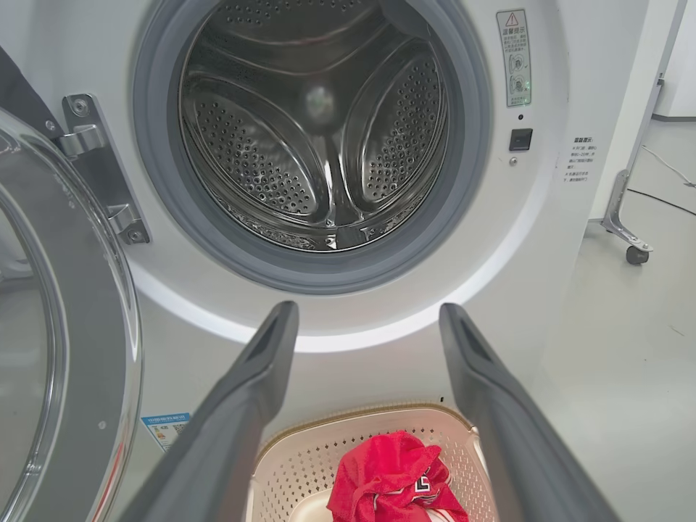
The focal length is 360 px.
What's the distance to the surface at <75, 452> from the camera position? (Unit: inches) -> approx. 9.4in
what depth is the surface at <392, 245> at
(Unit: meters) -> approx. 0.396m
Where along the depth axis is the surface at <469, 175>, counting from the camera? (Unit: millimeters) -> approx. 351mm
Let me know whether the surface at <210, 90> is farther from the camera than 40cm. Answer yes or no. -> yes
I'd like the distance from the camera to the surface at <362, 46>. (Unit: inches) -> approx. 23.0in
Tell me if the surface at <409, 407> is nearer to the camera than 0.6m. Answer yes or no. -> yes
